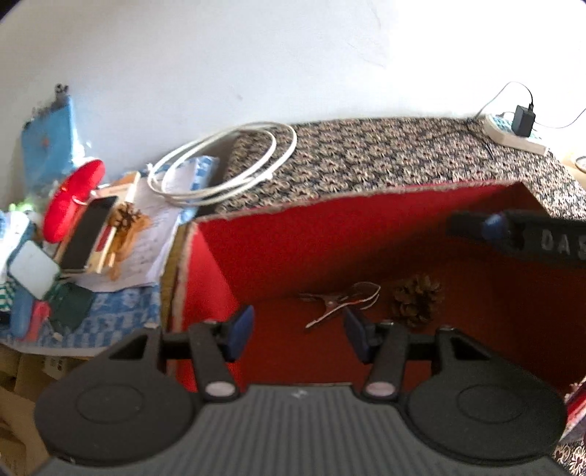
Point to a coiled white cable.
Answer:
(223, 165)

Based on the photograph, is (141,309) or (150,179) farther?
(150,179)

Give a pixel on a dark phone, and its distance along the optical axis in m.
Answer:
[92, 231], 0.349 m

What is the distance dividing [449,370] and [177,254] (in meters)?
0.351

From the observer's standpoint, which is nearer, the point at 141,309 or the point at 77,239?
the point at 141,309

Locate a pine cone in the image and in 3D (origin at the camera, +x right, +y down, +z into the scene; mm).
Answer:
[418,298], at (104, 50, 223)

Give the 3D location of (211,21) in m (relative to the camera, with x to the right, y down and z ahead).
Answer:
(-0.166, -0.410, 0.356)

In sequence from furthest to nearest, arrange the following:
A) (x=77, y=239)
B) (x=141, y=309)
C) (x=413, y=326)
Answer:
(x=77, y=239) → (x=141, y=309) → (x=413, y=326)

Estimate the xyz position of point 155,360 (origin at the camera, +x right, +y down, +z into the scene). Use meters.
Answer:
(-0.044, 0.035, 0.068)

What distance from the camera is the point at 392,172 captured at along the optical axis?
15.68 inches

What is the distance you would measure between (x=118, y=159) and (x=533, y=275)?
0.788 metres

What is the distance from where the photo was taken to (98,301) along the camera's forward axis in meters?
0.300

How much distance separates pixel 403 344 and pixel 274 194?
0.329 m

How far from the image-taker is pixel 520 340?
0.194 meters

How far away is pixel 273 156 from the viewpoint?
445 mm

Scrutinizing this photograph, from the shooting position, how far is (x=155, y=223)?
0.376m

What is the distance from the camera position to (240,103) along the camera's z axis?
49.4 centimetres

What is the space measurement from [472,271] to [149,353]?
308 millimetres

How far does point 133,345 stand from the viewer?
0.075m

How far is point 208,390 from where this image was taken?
58 millimetres

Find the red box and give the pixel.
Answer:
(366, 234)
